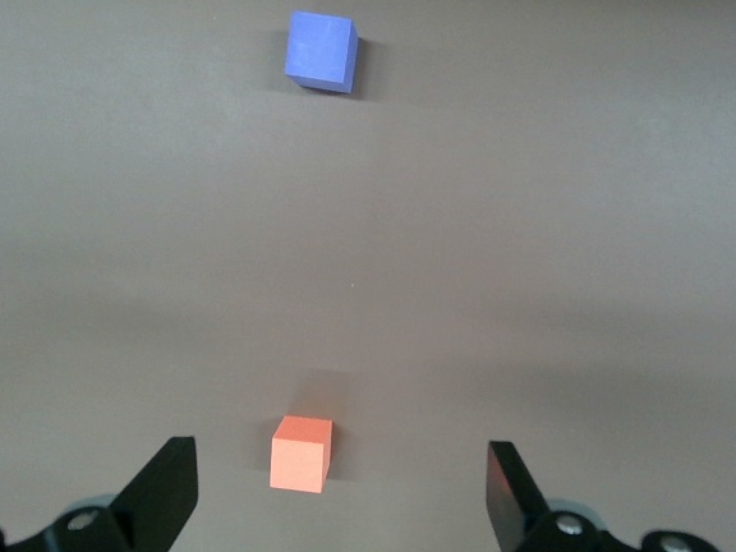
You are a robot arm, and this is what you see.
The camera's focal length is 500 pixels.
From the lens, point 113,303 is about 61.6 centimetres away.
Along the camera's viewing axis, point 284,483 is 57.9 centimetres out.
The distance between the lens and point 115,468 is 66.2 centimetres.
